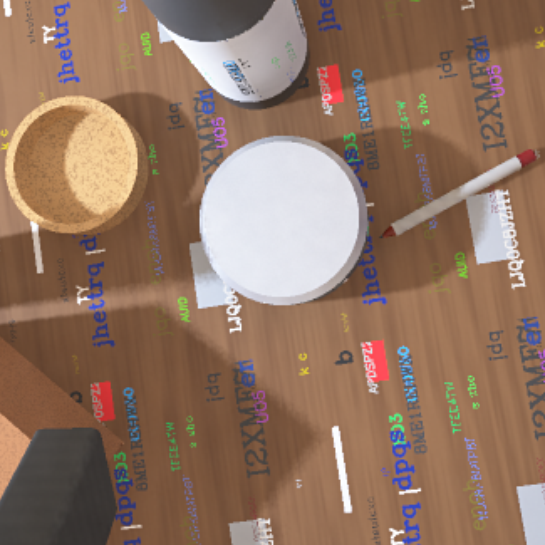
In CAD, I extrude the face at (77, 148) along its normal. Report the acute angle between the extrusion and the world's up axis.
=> approx. 0 degrees
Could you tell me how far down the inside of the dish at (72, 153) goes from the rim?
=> approx. 1.4 cm
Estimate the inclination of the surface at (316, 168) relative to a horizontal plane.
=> approx. 0 degrees
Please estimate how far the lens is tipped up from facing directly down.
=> approx. 10 degrees
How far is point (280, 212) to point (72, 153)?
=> approx. 13.4 cm
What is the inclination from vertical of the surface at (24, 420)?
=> approx. 1 degree
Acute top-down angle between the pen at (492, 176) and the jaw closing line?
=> approx. 27 degrees
